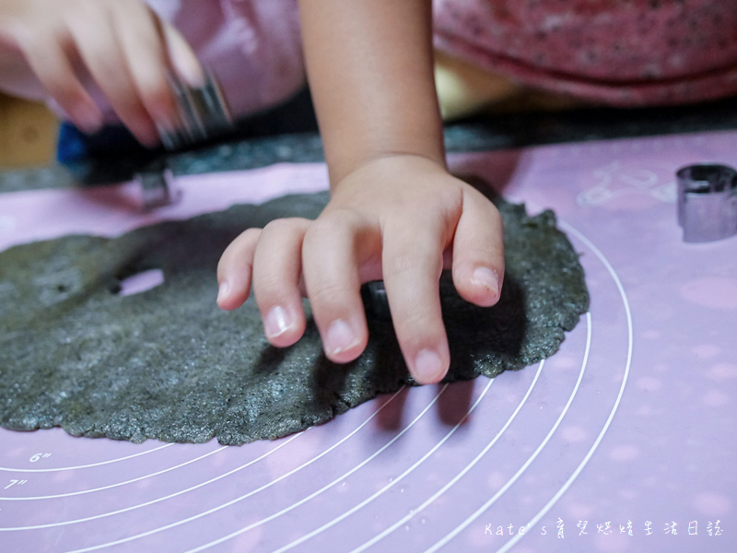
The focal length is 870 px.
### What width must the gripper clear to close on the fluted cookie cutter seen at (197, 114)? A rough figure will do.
4 cm

